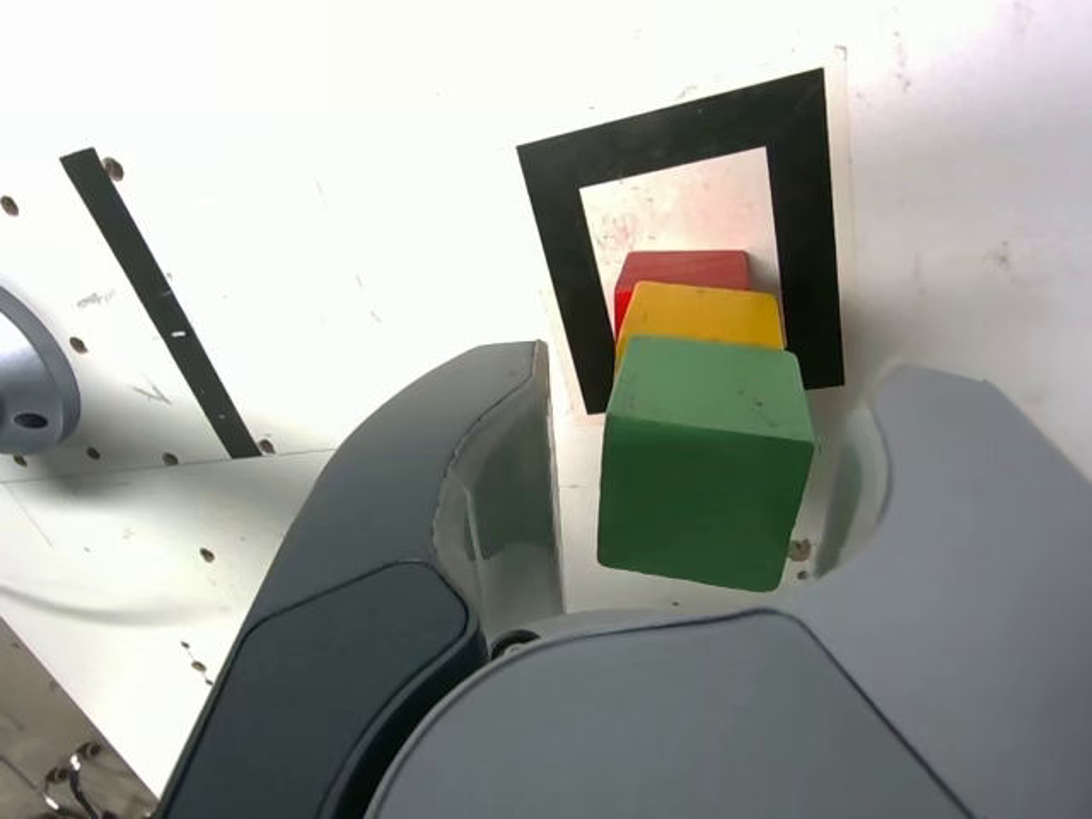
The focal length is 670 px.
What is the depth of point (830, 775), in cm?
4.9
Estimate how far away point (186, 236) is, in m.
0.28
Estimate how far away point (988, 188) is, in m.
0.20
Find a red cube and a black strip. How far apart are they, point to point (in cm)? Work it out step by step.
Red cube: pixel (700, 268), depth: about 21.8 cm
Black strip: pixel (86, 171), depth: about 27.2 cm
Difference across the image: about 24.5 cm
Depth difference = 27.2 - 21.8 = 5.4 cm
Distance = sqrt(difference across the image^2 + depth difference^2) = sqrt(24.5^2 + 5.4^2) = 25.1 cm
